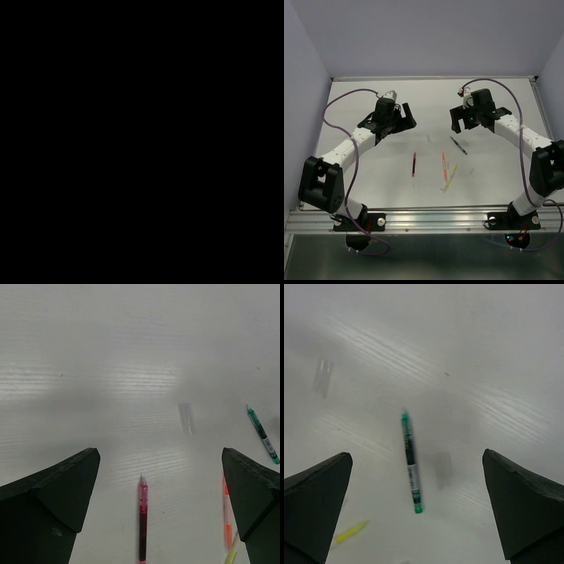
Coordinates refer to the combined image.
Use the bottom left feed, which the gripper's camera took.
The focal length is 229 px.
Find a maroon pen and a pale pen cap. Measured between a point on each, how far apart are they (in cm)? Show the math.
Maroon pen: at (142, 520), depth ≈ 28.0 cm
Pale pen cap: at (185, 418), depth ≈ 29.5 cm
Gap across the image ≈ 13.6 cm
Depth gap = 29.5 - 28.0 = 1.5 cm
Total distance = sqrt(gap across the image^2 + depth gap^2) = sqrt(13.6^2 + 1.5^2) = 13.7 cm
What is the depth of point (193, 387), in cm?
29.5
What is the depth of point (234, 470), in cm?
12.4
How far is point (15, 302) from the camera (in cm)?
20.4
